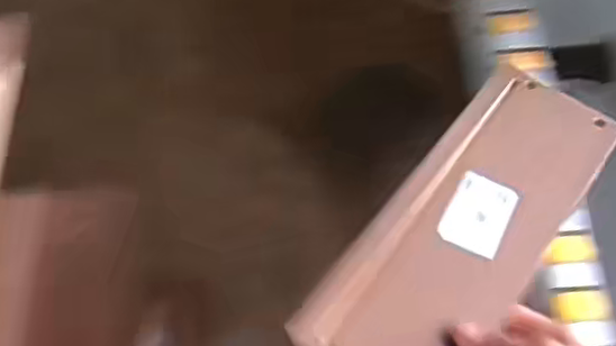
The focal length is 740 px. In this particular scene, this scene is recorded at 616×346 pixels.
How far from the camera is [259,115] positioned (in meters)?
1.835

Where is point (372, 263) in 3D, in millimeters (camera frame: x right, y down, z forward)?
(44, 61, 498)

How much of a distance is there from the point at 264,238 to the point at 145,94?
0.774m

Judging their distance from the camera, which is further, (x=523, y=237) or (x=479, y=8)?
(x=479, y=8)

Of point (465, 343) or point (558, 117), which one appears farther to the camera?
point (558, 117)

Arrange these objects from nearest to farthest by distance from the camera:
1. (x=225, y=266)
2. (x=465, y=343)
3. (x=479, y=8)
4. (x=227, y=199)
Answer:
1. (x=465, y=343)
2. (x=479, y=8)
3. (x=225, y=266)
4. (x=227, y=199)

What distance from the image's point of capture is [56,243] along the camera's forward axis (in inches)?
32.88

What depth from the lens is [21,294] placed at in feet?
2.612

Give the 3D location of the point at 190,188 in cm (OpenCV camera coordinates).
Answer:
(-24.9, 3.4, 161.0)

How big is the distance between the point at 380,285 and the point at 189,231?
995 millimetres

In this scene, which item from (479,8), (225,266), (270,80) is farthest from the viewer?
(270,80)

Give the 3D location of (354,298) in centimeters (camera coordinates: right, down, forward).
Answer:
(3.1, 8.3, 48.3)

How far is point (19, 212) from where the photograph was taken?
824 mm

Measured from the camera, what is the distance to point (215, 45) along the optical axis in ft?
7.295

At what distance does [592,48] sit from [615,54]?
33 millimetres

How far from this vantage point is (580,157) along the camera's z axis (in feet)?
1.797

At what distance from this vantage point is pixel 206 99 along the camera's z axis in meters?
1.941

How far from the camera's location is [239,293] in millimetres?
1266

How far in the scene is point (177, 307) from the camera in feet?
3.098

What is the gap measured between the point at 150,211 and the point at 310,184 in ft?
1.071

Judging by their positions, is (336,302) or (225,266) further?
(225,266)

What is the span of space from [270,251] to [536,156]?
33.24 inches

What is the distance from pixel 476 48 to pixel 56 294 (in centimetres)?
51.3
